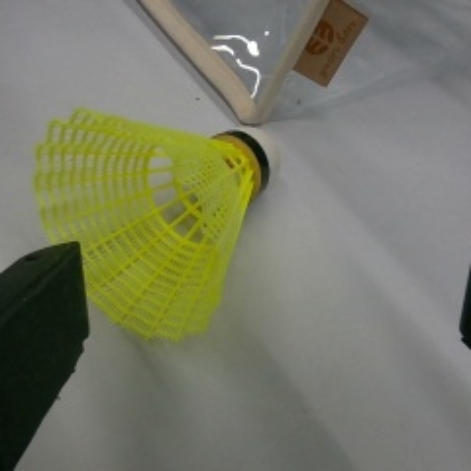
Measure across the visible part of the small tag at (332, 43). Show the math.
Physical size ≈ 1.7 cm
Endpoints: (312, 31), (347, 52)
Size in pixels = √((347 - 312)² + (52 - 31)²) = 41 px
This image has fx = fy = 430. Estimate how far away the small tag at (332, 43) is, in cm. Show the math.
Distance from the camera = focal length × physical size / size in pixels = 430 × 1.7 / 41 = 17.8 cm
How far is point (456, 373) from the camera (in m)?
0.143
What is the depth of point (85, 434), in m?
0.112
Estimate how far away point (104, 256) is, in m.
0.140
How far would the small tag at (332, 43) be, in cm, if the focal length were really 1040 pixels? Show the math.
Distance from the camera = focal length × physical size / size in pixels = 1040 × 1.7 / 41 = 43.1 cm
